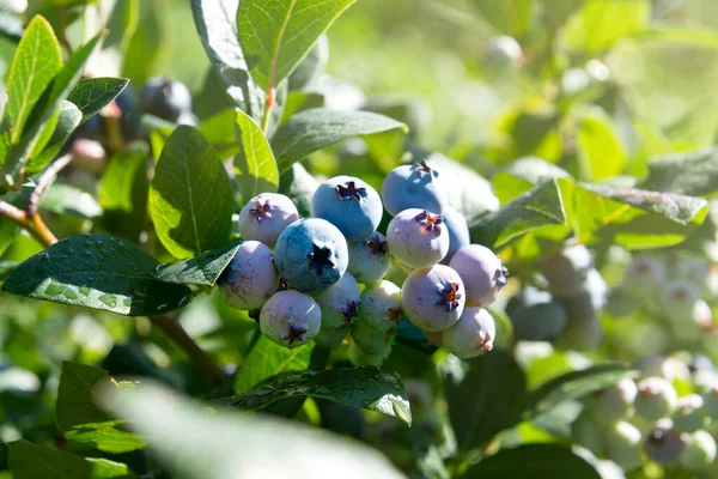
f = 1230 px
Query: Need to know the nearer one: the twig @ x=189, y=346 or the green leaf @ x=334, y=390. Tell me briefly.
Result: It's the green leaf.
Query: From this vantage point, how far off is the cluster of unripe berries @ x=356, y=268? A rough figure will do. Tell me briefly.
Result: 252 mm from the camera.
Query: Let me know the depth of the pale purple berry @ x=249, y=277. A rough figure will do. Tell me briefly.
Result: 242 mm from the camera.
Query: Say the depth of the blueberry @ x=311, y=254. A rough figure will do. Tell me briefly.
Result: Roughly 236 mm from the viewpoint.
Query: Please tell me the depth of the spot at x=412, y=254 as seen from the camera. A rough figure will do. Tell me briefly.
Result: It's roughly 247 mm from the lens.
Query: So how far is the green leaf @ x=334, y=390 from the cluster of unripe berries @ x=356, y=268? A rough figure will do. Tell me briefly.
Result: Just about 28 mm.
Query: What distance is the spot at x=577, y=250 from the camera at? A rough figure will do. Tell me briefly.
Result: Approximately 329 mm.
